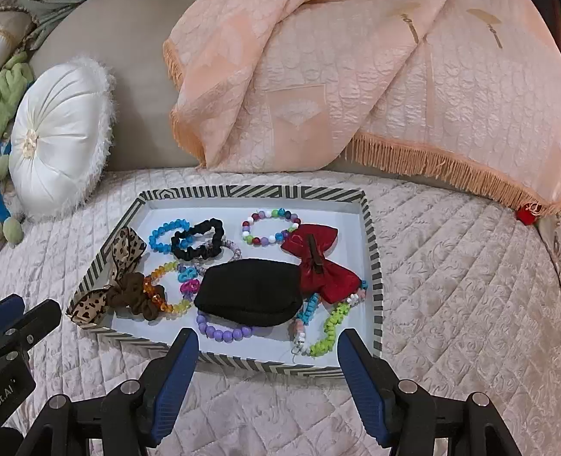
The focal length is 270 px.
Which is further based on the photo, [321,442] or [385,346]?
[385,346]

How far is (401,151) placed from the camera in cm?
36.4

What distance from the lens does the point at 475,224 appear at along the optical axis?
1.084ft

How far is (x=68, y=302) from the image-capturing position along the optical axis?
0.902 ft

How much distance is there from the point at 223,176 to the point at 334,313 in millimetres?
316

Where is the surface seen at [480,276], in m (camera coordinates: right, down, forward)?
(0.252, 0.049, 0.261)

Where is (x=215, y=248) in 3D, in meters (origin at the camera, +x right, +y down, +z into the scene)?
(-0.075, 0.024, 0.302)

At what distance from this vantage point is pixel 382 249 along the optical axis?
304 mm

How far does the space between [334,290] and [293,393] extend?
0.100m

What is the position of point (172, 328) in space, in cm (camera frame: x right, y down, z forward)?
(-10.9, 10.0, 24.0)

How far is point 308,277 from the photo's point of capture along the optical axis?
0.255 meters

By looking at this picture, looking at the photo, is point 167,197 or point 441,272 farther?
point 167,197

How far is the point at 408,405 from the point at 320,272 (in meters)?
0.198

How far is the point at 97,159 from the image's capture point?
41.1 centimetres

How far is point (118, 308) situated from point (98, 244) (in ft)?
0.531

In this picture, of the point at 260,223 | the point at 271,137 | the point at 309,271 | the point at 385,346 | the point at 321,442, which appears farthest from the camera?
the point at 271,137

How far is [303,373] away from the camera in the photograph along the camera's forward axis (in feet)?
0.620

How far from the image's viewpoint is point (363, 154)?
392mm

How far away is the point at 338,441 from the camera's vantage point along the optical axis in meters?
0.155

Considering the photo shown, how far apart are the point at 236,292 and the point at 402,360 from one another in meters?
0.167

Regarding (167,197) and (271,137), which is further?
(271,137)

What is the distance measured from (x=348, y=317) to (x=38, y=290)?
459 millimetres

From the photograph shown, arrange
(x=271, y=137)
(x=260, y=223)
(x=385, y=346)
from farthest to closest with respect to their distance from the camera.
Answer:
(x=271, y=137) → (x=260, y=223) → (x=385, y=346)
